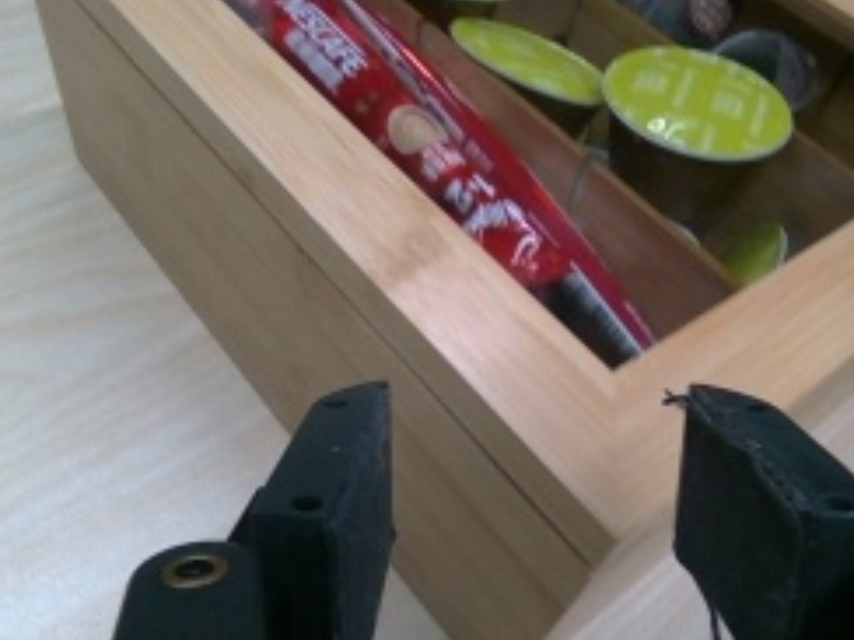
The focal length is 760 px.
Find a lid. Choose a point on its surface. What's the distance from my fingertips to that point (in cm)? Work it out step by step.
Where the fingertips would meet: pixel (540, 459), depth ≈ 11.4 cm
Lid: pixel (684, 96), depth ≈ 20.8 cm
Forward = object depth - fingertip depth = 20.8 - 11.4 = 9.4 cm
Right of the fingertips ≈ 4.7 cm
Down from the fingertips ≈ -9.4 cm
Straight-line distance = sqrt(forward^2 + right^2 + down^2) = sqrt(9.4^2 + 4.7^2 + (-9.4)^2) = 14.1 cm
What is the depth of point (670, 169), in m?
0.20
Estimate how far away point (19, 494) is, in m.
0.19
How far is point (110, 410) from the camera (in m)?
0.21
